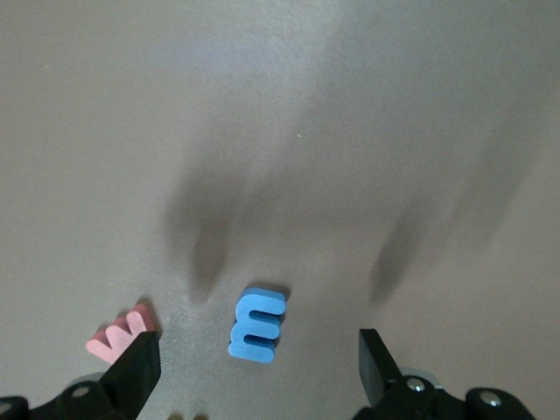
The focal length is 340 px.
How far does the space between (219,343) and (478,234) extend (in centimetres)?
14.4

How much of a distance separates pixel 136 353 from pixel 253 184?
0.284ft

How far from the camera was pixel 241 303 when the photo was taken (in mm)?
167

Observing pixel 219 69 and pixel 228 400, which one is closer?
pixel 219 69

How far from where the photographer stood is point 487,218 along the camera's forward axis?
16.4 centimetres

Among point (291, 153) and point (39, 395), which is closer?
point (291, 153)

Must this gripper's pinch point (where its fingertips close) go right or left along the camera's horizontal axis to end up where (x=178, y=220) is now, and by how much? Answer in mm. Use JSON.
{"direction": "left", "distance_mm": 40}

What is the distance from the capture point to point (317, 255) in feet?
0.556

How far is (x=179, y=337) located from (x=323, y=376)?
0.080 metres

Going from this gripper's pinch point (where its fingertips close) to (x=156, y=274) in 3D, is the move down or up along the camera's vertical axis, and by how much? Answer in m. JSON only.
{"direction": "up", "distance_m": 0.027}

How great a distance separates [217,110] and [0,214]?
12.3 centimetres

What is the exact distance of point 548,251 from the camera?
0.545 ft

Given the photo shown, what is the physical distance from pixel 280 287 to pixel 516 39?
15.7cm

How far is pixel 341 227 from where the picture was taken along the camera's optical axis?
166 millimetres

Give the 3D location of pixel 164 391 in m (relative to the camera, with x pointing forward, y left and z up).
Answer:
(0.187, 0.065, -0.100)

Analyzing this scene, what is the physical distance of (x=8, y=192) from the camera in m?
0.167

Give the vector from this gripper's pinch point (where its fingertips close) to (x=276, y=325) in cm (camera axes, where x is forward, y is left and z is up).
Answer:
(0.5, -0.8, 0.3)

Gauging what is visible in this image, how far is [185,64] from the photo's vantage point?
154mm

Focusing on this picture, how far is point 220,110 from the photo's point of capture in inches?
6.18

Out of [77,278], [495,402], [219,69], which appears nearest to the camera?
[495,402]

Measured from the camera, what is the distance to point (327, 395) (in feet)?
0.607

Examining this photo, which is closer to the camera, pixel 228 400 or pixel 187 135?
pixel 187 135

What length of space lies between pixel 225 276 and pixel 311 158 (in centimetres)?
7.3

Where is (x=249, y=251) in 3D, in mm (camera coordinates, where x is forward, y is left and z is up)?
(170, 16, -20)

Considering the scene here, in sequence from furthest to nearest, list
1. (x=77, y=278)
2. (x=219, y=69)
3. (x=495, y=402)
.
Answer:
(x=77, y=278) > (x=219, y=69) > (x=495, y=402)

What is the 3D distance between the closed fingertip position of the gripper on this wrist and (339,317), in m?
0.043

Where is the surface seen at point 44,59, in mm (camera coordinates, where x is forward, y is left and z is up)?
(155, 110, 70)
